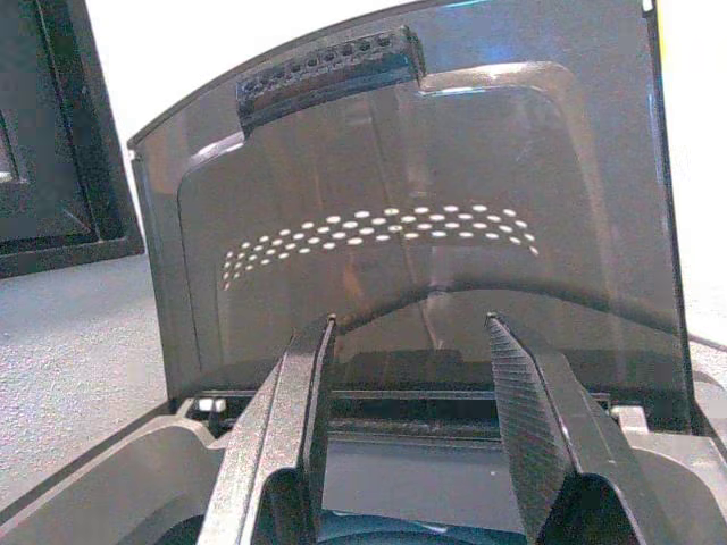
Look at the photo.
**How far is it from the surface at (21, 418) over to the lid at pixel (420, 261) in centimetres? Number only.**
43.9

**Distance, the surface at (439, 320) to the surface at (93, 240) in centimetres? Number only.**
44.7

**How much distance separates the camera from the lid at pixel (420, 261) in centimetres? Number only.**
34.2

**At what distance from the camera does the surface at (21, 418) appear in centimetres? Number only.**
46.3

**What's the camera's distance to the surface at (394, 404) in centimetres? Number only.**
35.3

